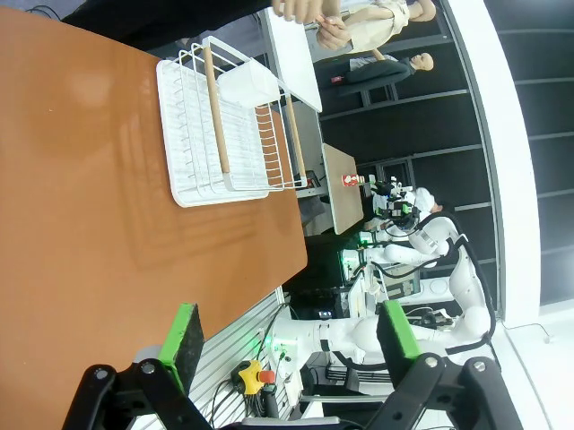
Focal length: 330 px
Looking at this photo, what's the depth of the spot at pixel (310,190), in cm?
216.3 centimeters
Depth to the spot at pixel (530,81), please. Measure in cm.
335.3 centimeters
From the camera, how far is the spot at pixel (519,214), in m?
3.677 meters
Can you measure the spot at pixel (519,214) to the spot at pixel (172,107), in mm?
4615 millimeters
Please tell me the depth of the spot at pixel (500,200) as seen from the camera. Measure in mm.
3781 millimeters
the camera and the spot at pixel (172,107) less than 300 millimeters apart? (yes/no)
No
